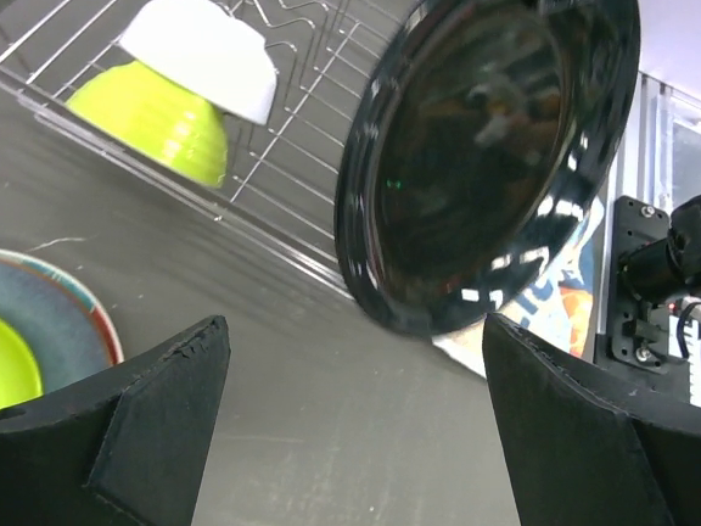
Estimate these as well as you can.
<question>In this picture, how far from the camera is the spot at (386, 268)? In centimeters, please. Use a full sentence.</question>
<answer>The range from the camera to the spot at (386, 268) is 16.8 cm.</answer>
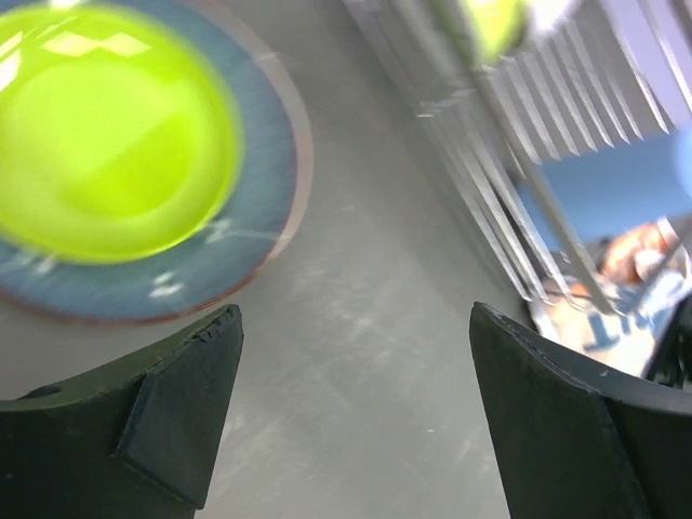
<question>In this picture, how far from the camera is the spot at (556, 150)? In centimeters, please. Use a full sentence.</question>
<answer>The range from the camera to the spot at (556, 150) is 46.3 cm.</answer>
